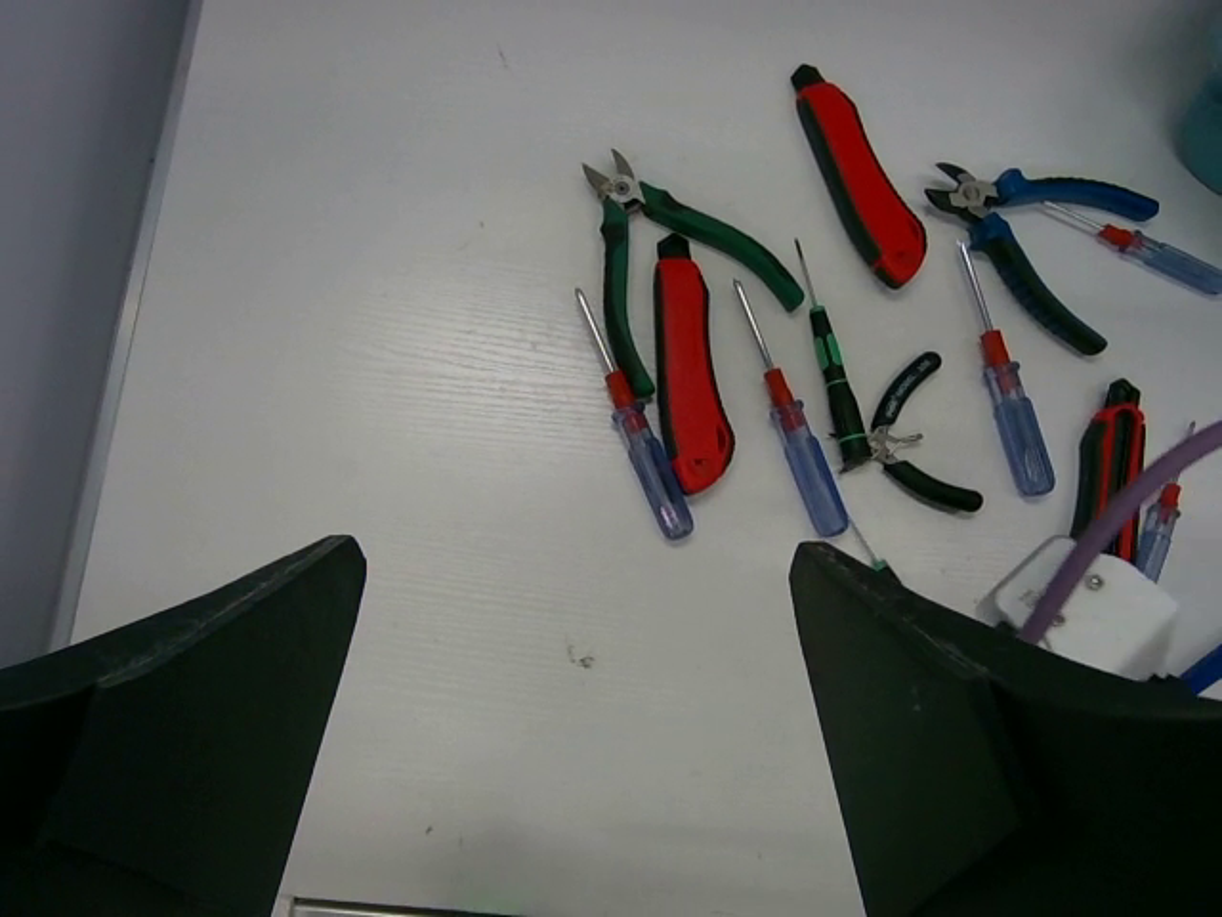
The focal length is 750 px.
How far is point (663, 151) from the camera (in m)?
0.464
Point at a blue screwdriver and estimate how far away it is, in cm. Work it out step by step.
Position in the image: (1024, 447)
Opposite edges: (960, 243), (1039, 493)
Apparent size = √((1039 − 960)² + (493 − 243)²) = 262 px
Actual size ≈ 16.1 cm
Distance from the camera = focal length × actual size / apparent size = 750 × 16.1 / 262 = 46.1 cm
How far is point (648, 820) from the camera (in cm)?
40.5
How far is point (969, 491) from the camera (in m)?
0.431
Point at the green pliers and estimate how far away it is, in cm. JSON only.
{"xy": [625, 195], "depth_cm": 44.6}
